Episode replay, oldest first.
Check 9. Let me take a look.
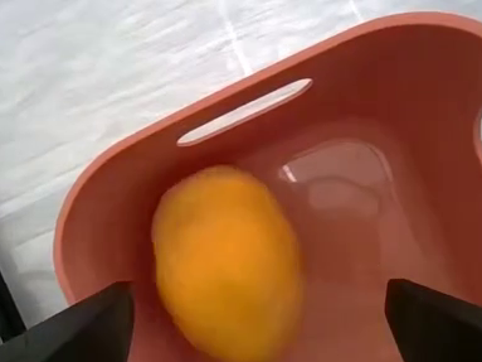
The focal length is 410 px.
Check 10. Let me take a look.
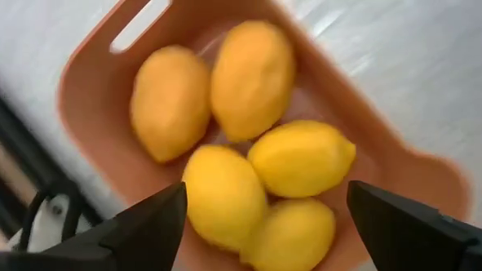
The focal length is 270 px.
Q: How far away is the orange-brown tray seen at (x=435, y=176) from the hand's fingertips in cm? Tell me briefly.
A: From the end effector fingertips to the orange-brown tray seen at (x=435, y=176) it is 9.7 centimetres.
